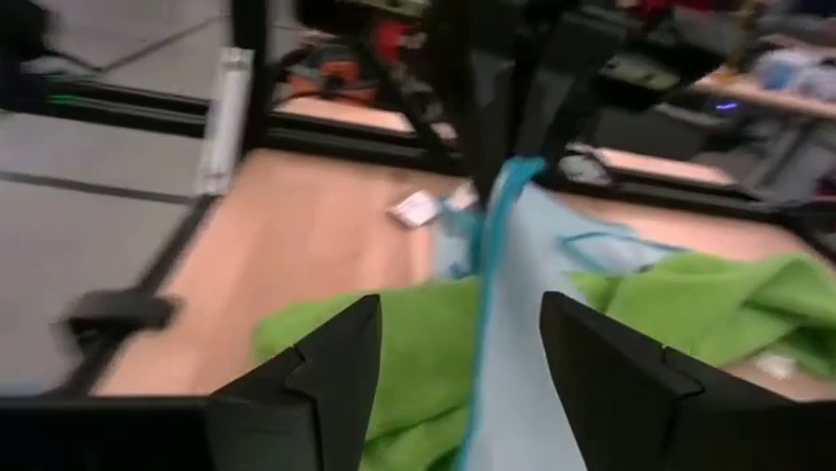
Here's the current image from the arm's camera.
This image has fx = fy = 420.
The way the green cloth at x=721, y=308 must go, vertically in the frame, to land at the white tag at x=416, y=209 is up.
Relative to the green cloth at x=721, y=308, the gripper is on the left.
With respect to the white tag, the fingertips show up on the right side of the frame.
